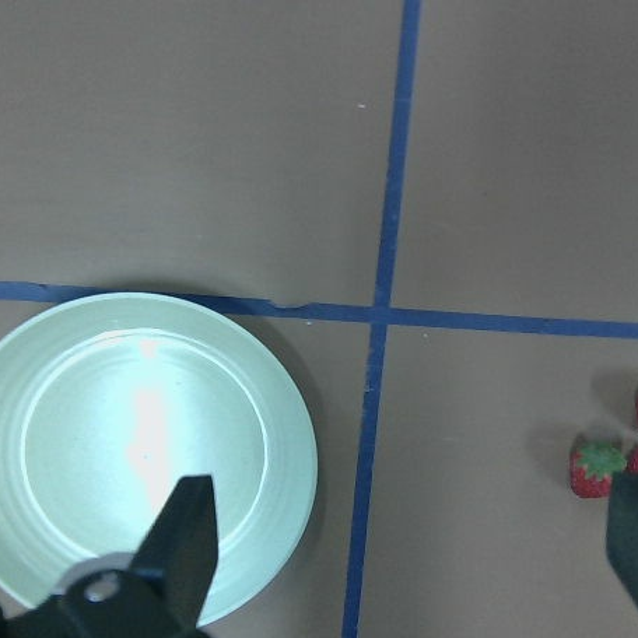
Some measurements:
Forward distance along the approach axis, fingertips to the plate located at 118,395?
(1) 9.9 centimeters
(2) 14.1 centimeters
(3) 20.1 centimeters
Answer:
(3) 20.1 centimeters
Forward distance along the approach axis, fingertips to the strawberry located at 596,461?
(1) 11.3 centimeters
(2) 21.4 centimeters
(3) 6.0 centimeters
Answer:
(2) 21.4 centimeters
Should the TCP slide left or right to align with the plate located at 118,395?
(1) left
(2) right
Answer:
(1) left
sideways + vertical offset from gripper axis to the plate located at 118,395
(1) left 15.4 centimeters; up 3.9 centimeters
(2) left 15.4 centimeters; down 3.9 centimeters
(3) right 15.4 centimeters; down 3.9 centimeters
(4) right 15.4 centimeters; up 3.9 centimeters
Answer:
(2) left 15.4 centimeters; down 3.9 centimeters
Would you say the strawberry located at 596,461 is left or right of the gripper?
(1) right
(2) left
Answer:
(1) right
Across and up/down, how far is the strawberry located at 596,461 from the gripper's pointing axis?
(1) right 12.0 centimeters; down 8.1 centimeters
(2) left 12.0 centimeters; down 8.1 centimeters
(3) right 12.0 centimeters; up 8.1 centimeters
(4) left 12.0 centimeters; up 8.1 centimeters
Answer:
(1) right 12.0 centimeters; down 8.1 centimeters
